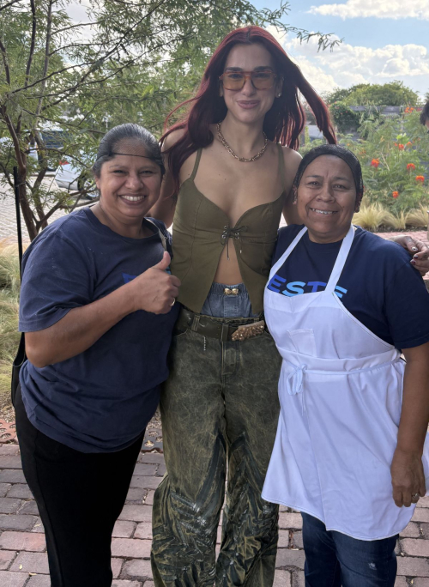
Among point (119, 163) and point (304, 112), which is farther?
point (304, 112)

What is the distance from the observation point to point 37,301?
158cm

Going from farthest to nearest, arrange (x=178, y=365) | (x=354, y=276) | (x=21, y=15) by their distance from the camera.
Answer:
(x=21, y=15), (x=178, y=365), (x=354, y=276)

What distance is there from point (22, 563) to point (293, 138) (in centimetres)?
248

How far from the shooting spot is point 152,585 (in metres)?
2.45

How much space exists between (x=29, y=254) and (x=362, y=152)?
1071 cm

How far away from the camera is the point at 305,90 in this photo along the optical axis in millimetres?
2271

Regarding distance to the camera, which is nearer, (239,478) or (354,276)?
(354,276)

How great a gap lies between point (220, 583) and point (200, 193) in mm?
1636

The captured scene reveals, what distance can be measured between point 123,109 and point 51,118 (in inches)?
17.7

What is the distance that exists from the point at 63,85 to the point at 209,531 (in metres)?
2.81

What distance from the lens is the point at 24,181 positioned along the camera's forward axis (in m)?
3.50

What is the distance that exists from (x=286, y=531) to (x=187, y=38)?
299 centimetres

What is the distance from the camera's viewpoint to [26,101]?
9.49ft

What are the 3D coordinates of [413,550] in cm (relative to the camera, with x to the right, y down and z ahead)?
(104, 135, 267)

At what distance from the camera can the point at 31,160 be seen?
3.63 m

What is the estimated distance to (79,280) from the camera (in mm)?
1640

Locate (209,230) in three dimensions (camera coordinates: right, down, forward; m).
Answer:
(-0.02, -0.25, 2.05)

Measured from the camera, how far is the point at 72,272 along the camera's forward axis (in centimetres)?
163

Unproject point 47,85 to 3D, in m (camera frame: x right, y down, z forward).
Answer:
(-1.08, -1.35, 3.31)

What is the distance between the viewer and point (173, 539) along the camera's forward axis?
82.1 inches

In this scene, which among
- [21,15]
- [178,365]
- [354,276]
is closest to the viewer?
[354,276]

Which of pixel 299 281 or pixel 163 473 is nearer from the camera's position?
pixel 299 281
